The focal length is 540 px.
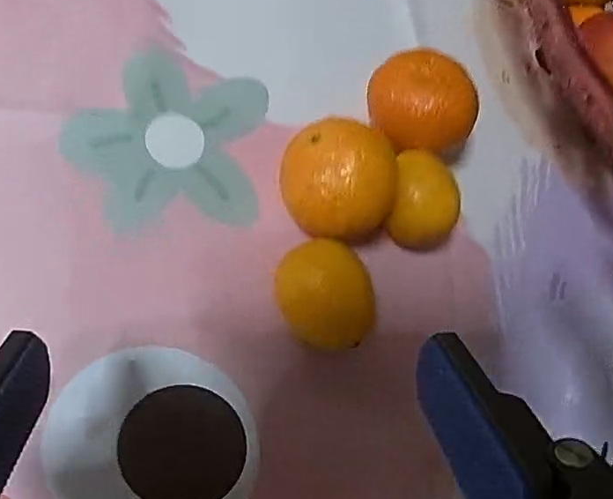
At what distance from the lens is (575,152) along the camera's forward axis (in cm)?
28.8

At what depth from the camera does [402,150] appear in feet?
0.678

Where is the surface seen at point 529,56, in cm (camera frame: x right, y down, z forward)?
(13.9, -11.2, 29.5)

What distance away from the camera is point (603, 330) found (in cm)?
26.2

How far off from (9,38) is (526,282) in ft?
0.803

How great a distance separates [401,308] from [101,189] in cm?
11.9

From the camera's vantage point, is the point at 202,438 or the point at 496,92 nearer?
the point at 202,438

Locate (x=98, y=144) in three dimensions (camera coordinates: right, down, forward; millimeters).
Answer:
(-71, -36, 174)

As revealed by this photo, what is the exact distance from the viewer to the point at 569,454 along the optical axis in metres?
0.079

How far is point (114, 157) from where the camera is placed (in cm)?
17.5

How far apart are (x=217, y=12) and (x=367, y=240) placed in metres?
0.112

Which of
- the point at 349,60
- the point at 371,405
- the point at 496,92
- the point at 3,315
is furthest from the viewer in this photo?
the point at 496,92

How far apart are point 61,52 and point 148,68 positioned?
0.112 feet

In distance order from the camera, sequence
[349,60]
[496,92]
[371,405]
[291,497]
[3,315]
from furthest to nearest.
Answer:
[496,92], [349,60], [371,405], [291,497], [3,315]

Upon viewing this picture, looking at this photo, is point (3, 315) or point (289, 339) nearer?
point (3, 315)

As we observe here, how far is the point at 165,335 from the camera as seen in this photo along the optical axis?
169 millimetres

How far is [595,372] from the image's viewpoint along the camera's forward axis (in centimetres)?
25.1

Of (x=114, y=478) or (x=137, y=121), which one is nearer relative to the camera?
(x=114, y=478)

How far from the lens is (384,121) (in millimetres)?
205

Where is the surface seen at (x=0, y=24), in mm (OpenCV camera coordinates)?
(-113, -84, 167)

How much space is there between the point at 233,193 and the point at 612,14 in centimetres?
21.8

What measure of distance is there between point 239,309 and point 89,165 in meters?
0.071

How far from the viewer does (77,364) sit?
0.154 metres
